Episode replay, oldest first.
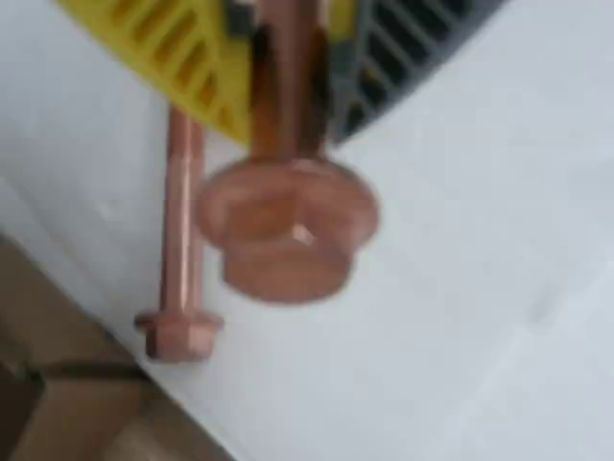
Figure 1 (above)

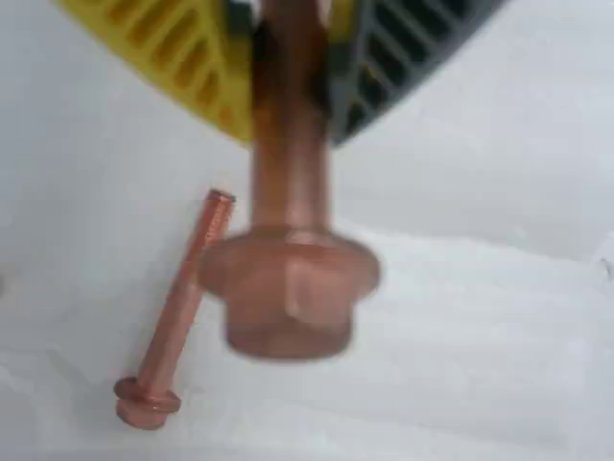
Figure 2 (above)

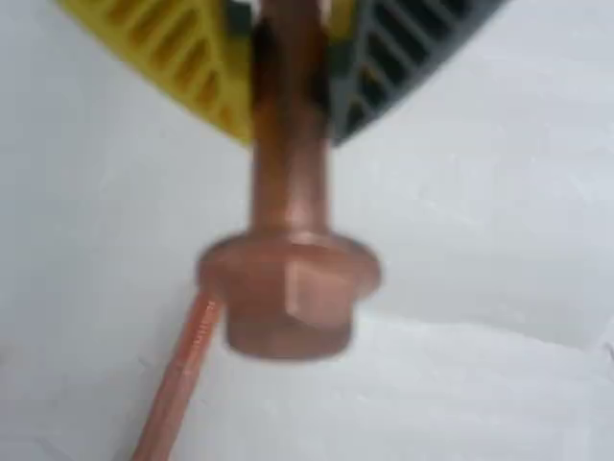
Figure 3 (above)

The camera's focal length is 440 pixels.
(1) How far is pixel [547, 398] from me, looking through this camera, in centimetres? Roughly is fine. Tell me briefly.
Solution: The estimated depth of pixel [547, 398] from the camera is 25cm.
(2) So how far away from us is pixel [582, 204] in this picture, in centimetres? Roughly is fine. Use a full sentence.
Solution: Relative to the camera, pixel [582, 204] sits at a depth of 26cm.
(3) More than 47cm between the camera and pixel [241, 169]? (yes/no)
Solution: no
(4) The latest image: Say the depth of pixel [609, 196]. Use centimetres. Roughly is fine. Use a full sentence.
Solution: Seen from the camera, pixel [609, 196] lies at a depth of 26cm.
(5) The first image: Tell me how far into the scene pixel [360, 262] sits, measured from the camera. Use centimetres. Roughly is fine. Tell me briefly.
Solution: Pixel [360, 262] appears at a camera distance of 22cm.
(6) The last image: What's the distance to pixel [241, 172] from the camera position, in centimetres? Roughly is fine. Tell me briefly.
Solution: Judging by eye, pixel [241, 172] is 28cm from the camera.
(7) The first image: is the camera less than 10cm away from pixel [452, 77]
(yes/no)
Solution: no
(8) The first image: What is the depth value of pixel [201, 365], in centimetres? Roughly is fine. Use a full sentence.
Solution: Seen from the camera, pixel [201, 365] lies at a depth of 22cm.
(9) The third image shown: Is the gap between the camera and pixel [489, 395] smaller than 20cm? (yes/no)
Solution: no
